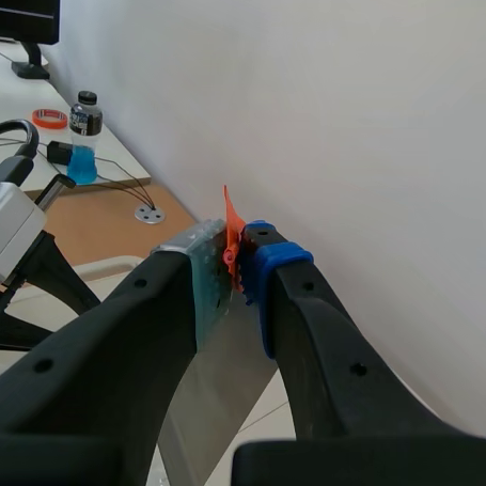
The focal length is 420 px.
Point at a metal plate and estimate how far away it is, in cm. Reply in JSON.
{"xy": [149, 216], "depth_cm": 102.1}
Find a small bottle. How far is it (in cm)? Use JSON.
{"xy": [84, 114], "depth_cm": 92.6}
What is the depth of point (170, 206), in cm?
108.1
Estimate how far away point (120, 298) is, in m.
0.083
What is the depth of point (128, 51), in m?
1.144
